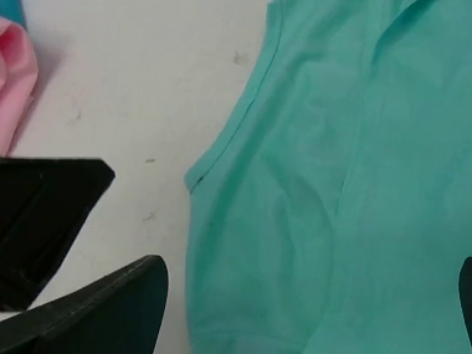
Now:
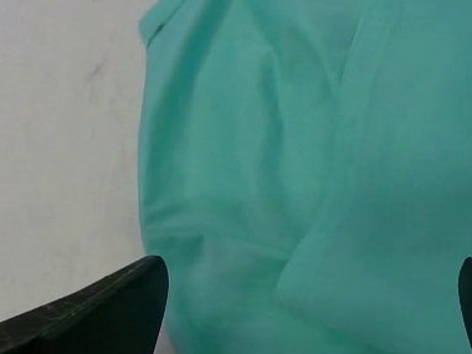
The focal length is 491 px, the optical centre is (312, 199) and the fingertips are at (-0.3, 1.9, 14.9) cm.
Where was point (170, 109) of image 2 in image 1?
[210, 240]
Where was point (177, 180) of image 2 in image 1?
[216, 294]
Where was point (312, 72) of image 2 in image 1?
[314, 210]
